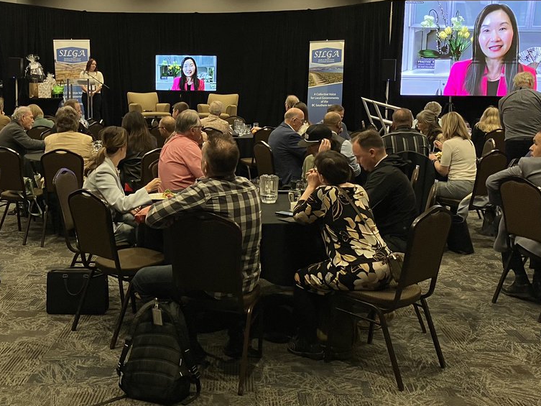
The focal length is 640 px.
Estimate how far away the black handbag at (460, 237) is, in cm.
604.7
